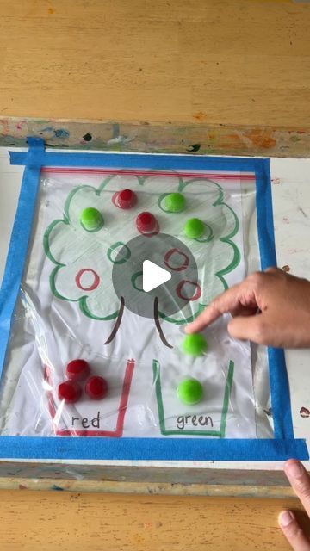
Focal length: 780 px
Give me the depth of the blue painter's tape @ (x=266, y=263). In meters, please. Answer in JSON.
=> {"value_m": 0.856}
